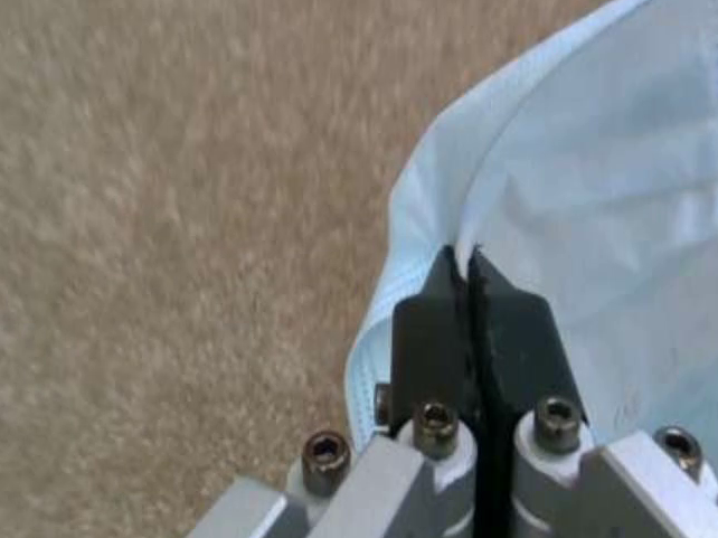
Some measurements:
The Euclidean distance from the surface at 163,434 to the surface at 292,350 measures 4.8 cm.
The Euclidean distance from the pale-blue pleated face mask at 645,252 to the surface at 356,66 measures 13.4 cm.
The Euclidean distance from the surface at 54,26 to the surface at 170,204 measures 11.6 cm.
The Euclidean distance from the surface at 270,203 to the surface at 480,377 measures 13.4 cm.
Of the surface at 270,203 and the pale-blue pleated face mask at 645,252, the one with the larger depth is the surface at 270,203.
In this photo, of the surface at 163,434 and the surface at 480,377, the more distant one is the surface at 163,434.
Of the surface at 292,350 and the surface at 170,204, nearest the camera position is the surface at 292,350.
